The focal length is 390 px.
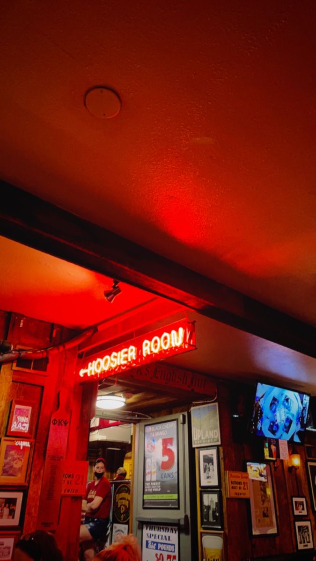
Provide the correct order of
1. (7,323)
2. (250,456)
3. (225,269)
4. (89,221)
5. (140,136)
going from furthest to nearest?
1. (250,456)
2. (7,323)
3. (225,269)
4. (89,221)
5. (140,136)

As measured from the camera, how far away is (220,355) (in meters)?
5.29

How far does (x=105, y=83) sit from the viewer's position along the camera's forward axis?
174 cm

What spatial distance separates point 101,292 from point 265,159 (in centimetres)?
198

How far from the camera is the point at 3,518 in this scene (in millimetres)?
3287

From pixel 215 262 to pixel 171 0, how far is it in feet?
6.39

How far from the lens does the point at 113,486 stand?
877cm

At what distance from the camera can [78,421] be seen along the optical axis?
13.5ft

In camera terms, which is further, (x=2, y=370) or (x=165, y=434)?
(x=165, y=434)

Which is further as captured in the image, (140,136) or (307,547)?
(307,547)

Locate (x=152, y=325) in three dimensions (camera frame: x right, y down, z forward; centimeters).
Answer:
(-6, 53, 460)

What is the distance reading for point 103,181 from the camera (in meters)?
2.31

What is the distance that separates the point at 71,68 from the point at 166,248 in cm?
148

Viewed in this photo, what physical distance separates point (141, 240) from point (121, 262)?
10.0 inches

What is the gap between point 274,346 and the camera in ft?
16.0

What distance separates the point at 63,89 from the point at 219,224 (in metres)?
1.34

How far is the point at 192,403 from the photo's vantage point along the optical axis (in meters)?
6.55

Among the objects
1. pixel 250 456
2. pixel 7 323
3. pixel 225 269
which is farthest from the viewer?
pixel 250 456

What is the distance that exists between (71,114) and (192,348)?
1986mm

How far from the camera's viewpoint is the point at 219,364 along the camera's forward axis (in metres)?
5.71

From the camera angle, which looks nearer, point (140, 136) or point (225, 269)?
point (140, 136)

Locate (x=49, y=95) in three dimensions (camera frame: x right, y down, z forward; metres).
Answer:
(-0.49, -0.85, 1.80)

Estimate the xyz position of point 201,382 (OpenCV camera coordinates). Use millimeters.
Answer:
(666, 1574, 6094)
